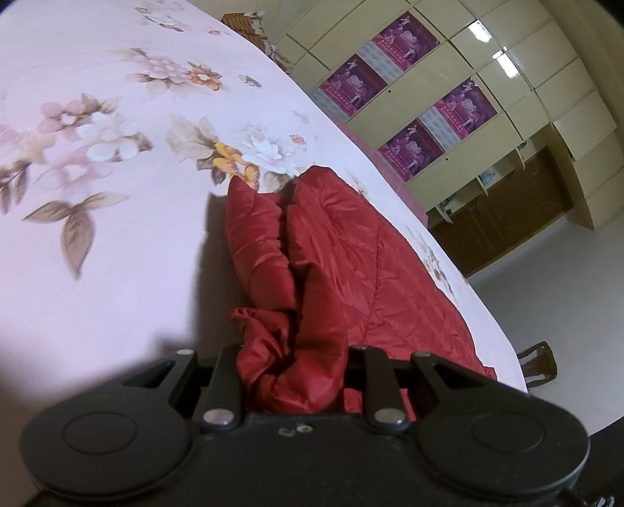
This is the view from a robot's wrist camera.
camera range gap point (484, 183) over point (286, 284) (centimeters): 251.5
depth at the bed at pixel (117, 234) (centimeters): 14.8
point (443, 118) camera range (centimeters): 213.5
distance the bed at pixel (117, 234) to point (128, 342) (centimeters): 6.5
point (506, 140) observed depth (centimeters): 201.5
